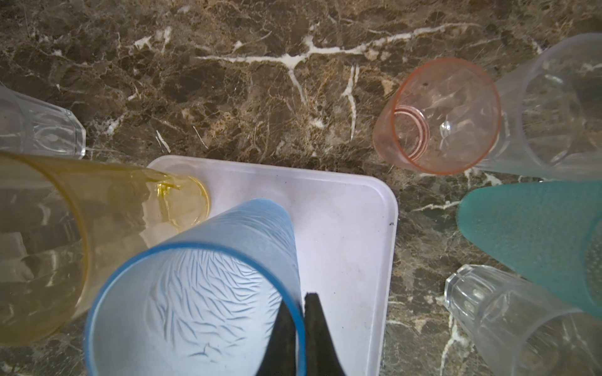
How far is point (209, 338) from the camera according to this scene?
4.69 inches

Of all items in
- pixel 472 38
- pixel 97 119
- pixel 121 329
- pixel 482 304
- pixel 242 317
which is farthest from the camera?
pixel 97 119

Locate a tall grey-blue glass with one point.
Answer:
[195, 293]

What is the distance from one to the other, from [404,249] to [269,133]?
0.615 feet

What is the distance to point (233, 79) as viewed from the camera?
0.225 m

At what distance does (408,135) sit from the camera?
8.61 inches

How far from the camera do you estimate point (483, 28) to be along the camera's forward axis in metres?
0.212

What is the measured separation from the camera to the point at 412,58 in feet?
0.711

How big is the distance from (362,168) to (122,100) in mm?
271

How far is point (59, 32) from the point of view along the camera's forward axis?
0.229 metres

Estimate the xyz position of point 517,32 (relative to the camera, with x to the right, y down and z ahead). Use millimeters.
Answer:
(217, -144, 211)

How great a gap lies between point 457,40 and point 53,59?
432mm

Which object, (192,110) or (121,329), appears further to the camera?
(192,110)

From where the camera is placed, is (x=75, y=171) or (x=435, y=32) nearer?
(x=75, y=171)

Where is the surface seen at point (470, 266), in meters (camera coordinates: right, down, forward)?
(0.182, 0.081, 0.226)

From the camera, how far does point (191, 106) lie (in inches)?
8.99

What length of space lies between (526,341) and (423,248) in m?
0.093

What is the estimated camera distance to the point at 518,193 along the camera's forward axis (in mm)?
162
